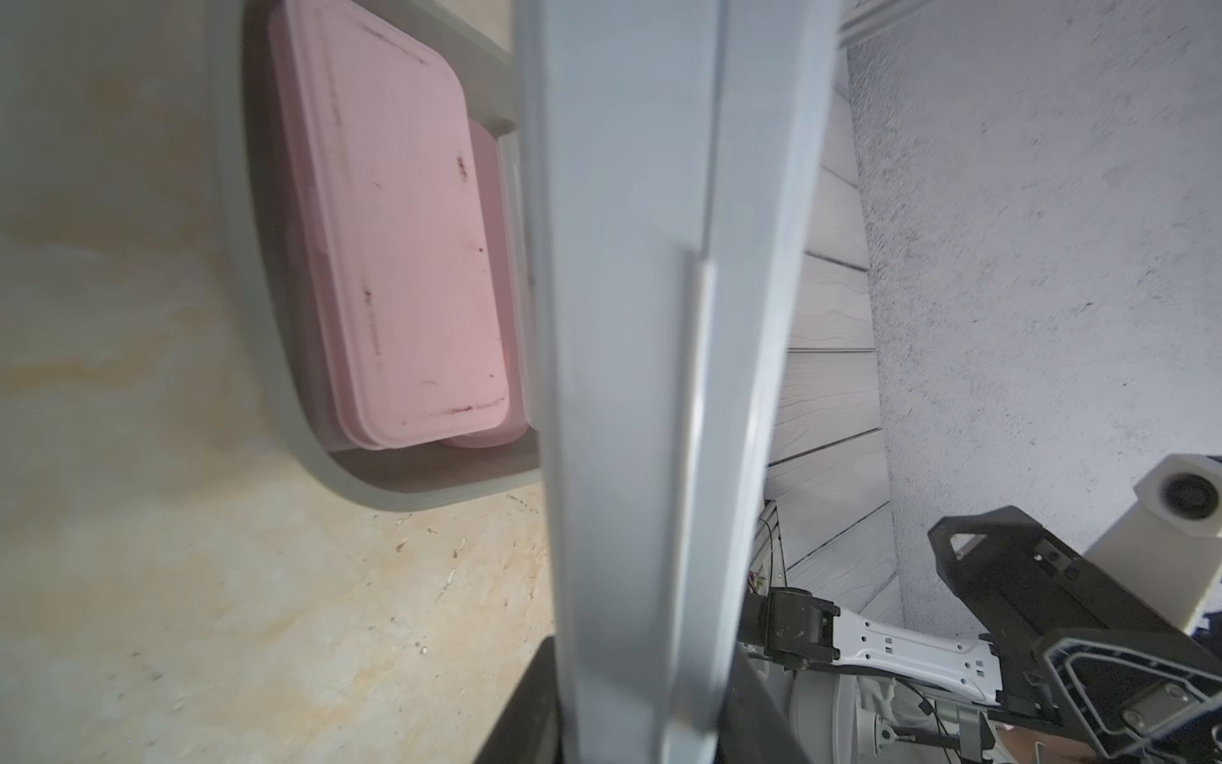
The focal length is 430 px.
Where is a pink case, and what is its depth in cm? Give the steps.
Position in the image: (379, 136)
Edges: (304, 231), (479, 200)
Size in the image = √((479 - 304)² + (231 - 200)²) = 178 px
Actual size ≈ 9.5 cm
Depth = focal length × actual size / size in the image = 430 × 9.5 / 178 = 22.9 cm
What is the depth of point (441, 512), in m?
0.288
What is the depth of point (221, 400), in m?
0.200
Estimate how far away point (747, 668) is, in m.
0.081
